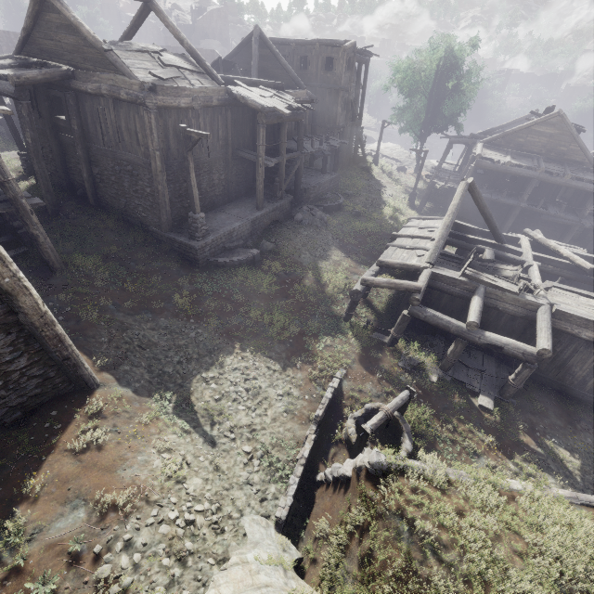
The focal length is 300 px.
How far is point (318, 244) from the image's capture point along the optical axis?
62.2 feet

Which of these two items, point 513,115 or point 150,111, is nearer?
point 150,111

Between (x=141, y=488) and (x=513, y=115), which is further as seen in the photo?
(x=513, y=115)

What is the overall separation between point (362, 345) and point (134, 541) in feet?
32.2

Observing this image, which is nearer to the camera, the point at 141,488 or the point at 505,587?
the point at 505,587

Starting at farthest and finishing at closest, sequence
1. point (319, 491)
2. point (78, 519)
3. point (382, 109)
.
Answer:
point (382, 109)
point (319, 491)
point (78, 519)

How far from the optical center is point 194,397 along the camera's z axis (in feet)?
31.6

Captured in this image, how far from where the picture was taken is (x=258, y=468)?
8.23 metres

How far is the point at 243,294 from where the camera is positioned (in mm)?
13898

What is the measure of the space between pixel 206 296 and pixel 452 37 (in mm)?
36444

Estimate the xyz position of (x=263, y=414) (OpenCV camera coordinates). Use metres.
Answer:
(-1.11, 3.84, 9.72)

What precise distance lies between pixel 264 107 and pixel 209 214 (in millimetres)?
6186

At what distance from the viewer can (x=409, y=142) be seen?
62.7 meters

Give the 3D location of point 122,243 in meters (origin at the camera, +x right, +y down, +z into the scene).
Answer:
(-8.49, -2.59, 14.41)

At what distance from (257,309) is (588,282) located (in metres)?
17.4

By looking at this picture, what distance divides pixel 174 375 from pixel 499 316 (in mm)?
13032

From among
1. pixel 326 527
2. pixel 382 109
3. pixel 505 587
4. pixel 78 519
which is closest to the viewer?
pixel 505 587

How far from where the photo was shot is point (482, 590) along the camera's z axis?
4.53m

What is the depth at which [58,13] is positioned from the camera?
11.8m

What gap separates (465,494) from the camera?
584 centimetres

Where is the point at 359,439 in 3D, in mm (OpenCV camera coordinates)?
(1729, 3931, 8195)

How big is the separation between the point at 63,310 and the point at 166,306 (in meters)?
3.42

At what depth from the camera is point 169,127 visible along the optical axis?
1317 centimetres
